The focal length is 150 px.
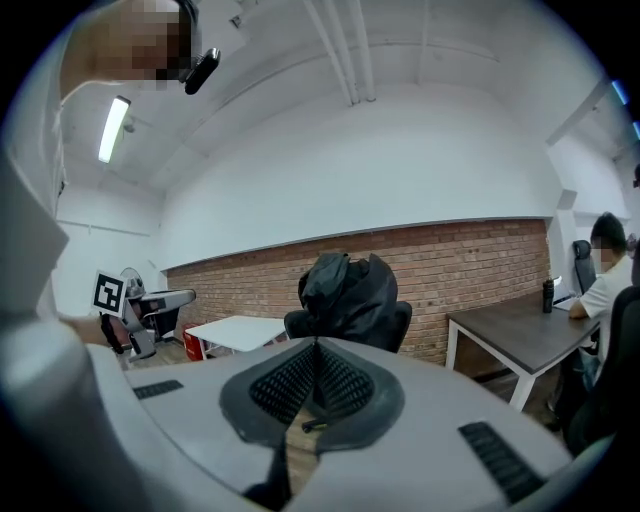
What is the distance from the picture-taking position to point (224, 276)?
1607 millimetres

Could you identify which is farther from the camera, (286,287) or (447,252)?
(286,287)

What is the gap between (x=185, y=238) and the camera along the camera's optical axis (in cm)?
180.4

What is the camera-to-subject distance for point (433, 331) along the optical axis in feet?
3.062

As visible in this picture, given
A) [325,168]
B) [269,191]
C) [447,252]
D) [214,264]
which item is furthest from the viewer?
[214,264]

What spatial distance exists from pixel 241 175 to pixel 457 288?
2.331 meters

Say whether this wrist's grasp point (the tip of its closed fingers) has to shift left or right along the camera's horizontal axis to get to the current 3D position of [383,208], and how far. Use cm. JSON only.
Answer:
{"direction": "right", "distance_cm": 46.1}

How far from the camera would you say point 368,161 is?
1.048 m

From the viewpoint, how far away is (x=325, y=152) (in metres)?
1.167

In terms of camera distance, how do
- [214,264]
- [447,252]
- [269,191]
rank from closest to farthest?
1. [447,252]
2. [269,191]
3. [214,264]

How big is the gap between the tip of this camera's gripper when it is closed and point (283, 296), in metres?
1.309

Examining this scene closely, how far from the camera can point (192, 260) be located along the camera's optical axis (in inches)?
66.77

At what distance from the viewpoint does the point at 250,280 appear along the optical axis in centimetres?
147.4

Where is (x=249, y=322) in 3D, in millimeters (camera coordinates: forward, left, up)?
(1264, 651, -579)

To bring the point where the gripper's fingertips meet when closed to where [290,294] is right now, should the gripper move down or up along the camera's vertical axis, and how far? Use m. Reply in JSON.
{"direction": "down", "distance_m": 0.258}

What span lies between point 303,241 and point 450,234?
116.9cm

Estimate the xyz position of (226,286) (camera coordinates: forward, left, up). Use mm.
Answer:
(1589, 1093, -311)

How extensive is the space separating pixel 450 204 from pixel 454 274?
0.517 meters

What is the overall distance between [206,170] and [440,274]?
308.3cm

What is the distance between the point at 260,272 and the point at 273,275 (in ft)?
0.527

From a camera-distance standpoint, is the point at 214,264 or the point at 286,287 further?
the point at 214,264

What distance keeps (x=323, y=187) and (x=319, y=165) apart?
0.755ft

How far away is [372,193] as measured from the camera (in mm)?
1033

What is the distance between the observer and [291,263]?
1.334 m

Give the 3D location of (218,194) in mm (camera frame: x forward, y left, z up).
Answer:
(1587, 1263, 814)

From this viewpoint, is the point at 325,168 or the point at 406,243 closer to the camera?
the point at 406,243

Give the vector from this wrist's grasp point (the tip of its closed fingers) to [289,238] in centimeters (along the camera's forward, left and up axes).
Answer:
(112.0, 24.6, 23.0)
